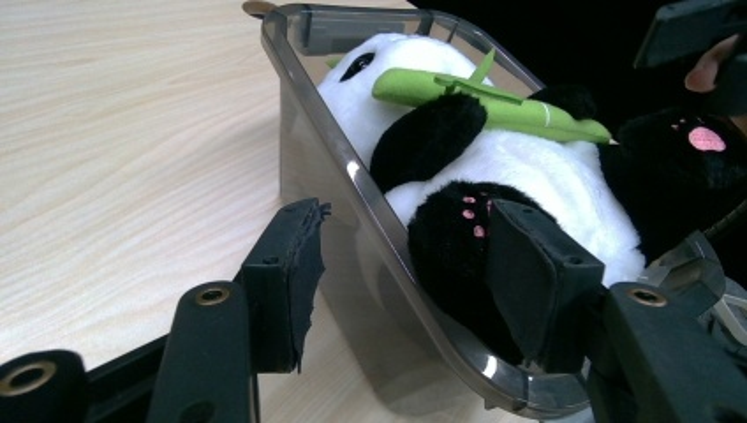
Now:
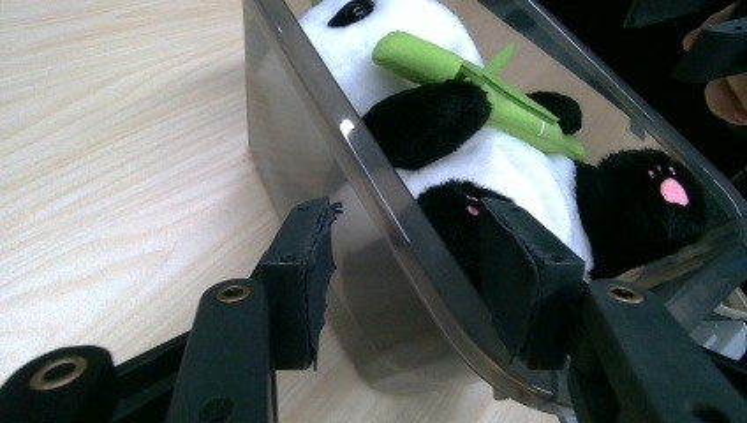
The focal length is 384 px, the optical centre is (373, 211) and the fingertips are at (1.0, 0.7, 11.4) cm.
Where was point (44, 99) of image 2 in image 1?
[113, 157]
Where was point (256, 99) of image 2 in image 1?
[290, 152]
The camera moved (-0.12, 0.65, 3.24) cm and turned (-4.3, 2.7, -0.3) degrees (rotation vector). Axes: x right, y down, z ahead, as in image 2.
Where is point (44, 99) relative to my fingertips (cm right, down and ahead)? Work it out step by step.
Match in image 1: (113, 157)
Lens distortion: small
Without the rotation = (113, 157) rotated by (4.3, -2.7, 0.3) degrees = (82, 123)
Shift in x = 82 - 44 = 38 px
Pixels from centre = 82 - 373 = -291 px
Depth = (focal length * move right - pixels from centre * move ahead) / shift = (384 * (-0.12) - (-291) * 3.24) / 38 = (-46.08 - (-942.84)) / 38 = 896.76 / 38 = 23.6 cm
Right of the camera ≈ -20.4 cm
Down from the camera ≈ -7.0 cm
From the fingertips = (right, down, depth) - fingertips = (-20.4, -7.0, 23.6) - (1.0, 0.7, 11.4) = (-21.4, -7.7, 12.2) cm
If I closed now, would that point be between the fingertips? no
